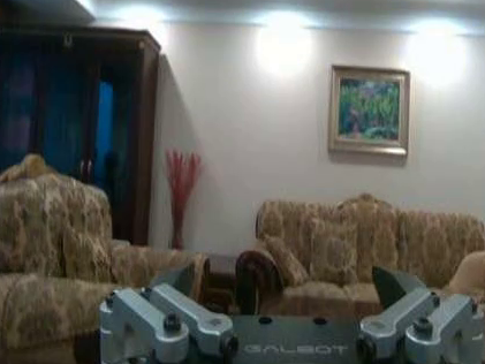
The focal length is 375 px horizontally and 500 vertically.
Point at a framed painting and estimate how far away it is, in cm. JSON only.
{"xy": [368, 108], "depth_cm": 374.4}
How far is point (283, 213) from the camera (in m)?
3.40
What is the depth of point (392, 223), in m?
3.39
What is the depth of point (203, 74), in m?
3.87
